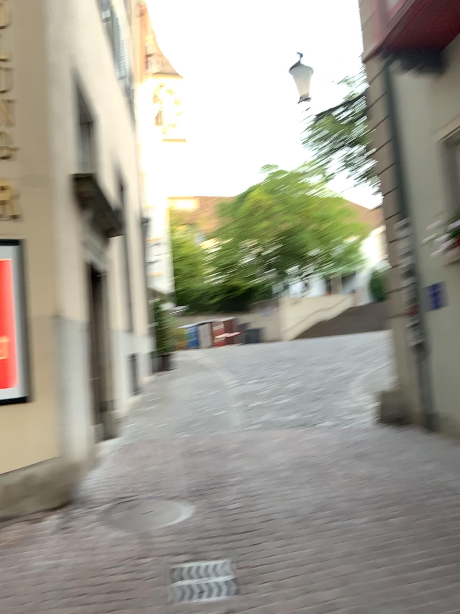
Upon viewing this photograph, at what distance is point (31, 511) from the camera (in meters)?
4.32

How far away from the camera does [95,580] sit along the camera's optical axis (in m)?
3.19

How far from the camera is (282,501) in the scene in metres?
4.27

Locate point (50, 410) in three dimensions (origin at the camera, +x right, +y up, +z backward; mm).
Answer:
(-1660, -963, -4727)

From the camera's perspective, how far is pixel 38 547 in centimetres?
370

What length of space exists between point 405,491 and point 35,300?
3611 millimetres

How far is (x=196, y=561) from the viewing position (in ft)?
11.2

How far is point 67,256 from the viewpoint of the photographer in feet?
15.8

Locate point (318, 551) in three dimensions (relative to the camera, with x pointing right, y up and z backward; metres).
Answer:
(0.58, -1.62, -3.38)

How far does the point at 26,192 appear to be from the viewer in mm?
4785

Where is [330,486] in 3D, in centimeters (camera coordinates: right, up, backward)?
(87, -158, -448)

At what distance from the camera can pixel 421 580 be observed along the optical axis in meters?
2.90

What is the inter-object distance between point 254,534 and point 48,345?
2461mm

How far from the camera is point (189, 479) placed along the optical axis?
16.3 feet
